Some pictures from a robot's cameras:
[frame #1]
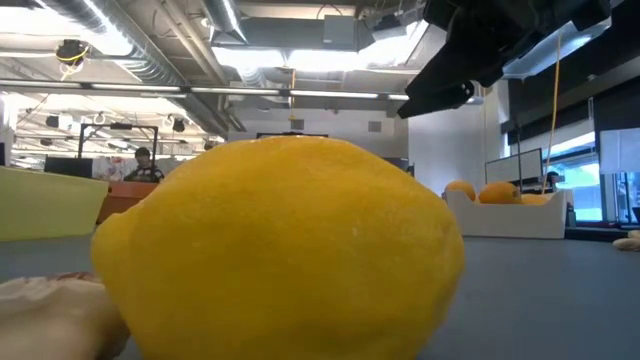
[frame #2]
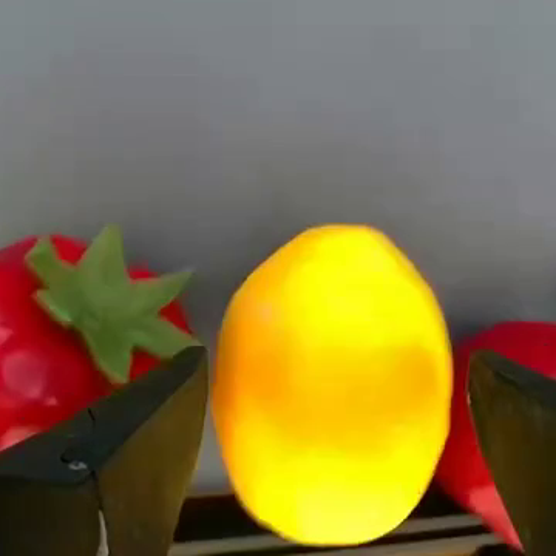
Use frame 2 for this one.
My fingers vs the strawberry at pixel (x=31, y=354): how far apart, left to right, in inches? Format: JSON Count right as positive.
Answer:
{"right_in": -2.4}
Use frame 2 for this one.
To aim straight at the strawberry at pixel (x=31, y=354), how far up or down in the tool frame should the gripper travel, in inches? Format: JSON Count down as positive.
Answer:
{"down_in": -0.3}
